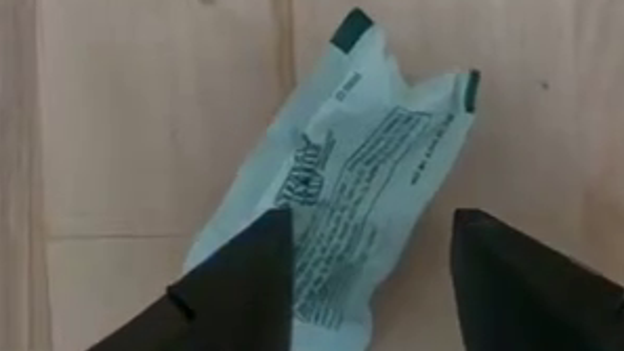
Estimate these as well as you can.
the wrapper seen at (x=333, y=295) observed depth:
10.6 centimetres
closest to lens, the spot at (x=463, y=17) or the spot at (x=265, y=295):
the spot at (x=265, y=295)
true distance the wrapper seen at (x=333, y=295) to the spot at (x=265, y=295):
2.9 centimetres
distance the spot at (x=463, y=17) to the spot at (x=547, y=5):
1.3 centimetres
point-to-point distance the spot at (x=383, y=97)–the spot at (x=148, y=154):
4.3 centimetres
Euclidean the spot at (x=473, y=158)–the spot at (x=17, y=148):
8.0 centimetres
viewer distance to the spot at (x=17, y=148):
12.1 centimetres
the spot at (x=383, y=97) camera depth:
10.0 centimetres
